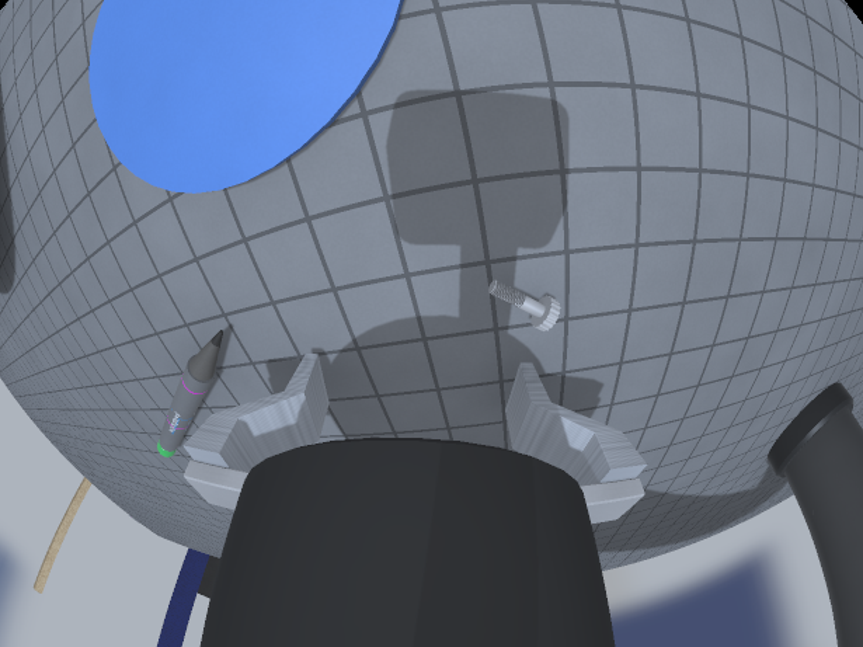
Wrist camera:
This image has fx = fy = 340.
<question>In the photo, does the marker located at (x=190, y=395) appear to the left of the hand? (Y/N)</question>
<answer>Y</answer>
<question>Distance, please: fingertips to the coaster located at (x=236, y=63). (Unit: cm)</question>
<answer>10.9 cm</answer>
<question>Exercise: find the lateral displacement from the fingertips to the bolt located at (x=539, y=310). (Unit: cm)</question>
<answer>3.3 cm right</answer>
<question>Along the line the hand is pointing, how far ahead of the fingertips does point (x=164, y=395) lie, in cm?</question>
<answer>0.7 cm</answer>
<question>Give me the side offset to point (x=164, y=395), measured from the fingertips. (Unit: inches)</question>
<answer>5.1 in left</answer>
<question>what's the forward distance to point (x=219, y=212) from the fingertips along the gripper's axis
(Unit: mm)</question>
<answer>7 mm</answer>
